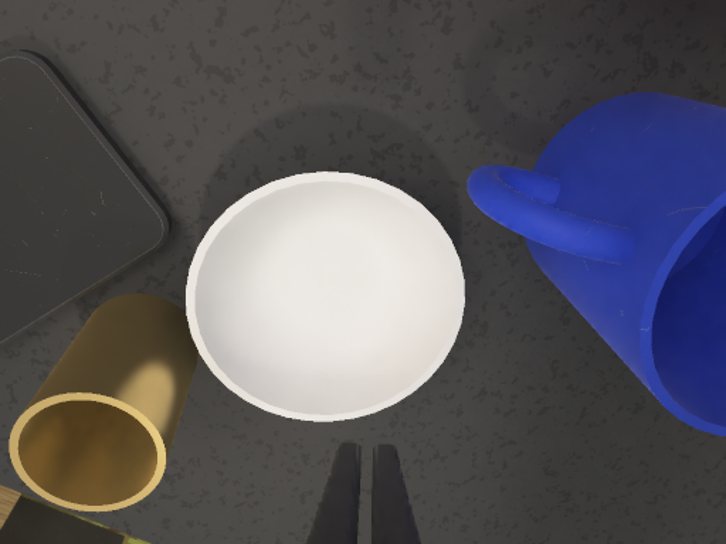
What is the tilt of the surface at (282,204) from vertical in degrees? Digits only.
44
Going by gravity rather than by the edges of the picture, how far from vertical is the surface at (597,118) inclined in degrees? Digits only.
0
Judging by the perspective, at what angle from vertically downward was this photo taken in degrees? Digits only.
24
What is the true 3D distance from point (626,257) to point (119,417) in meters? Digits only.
0.184
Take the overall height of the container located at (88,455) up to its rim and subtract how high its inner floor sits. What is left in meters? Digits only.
0.063
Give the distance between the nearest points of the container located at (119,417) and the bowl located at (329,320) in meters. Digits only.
0.007
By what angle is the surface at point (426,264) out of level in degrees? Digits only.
50
